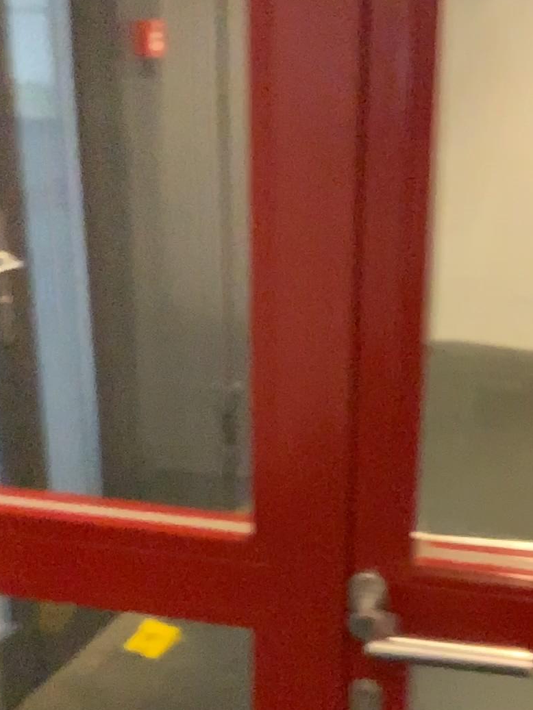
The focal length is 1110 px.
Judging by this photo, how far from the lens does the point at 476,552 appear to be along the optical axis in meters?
0.98

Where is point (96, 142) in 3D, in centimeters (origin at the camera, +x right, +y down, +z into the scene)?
(-43, -54, 290)

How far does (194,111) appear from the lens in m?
2.88

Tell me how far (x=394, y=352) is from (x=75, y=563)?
0.38 meters

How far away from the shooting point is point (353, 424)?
950mm

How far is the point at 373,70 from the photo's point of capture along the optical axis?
2.79 feet

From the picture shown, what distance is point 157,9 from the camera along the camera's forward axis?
9.35 ft

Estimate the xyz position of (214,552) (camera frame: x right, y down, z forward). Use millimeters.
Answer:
(-49, 184, 1024)

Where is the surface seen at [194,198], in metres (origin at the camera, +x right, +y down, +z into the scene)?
(-0.18, -0.40, 2.90)

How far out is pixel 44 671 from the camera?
272 centimetres

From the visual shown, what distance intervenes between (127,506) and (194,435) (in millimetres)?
1987

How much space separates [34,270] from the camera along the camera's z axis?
8.60 ft

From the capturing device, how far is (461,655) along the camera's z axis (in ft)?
3.11

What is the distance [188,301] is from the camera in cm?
297
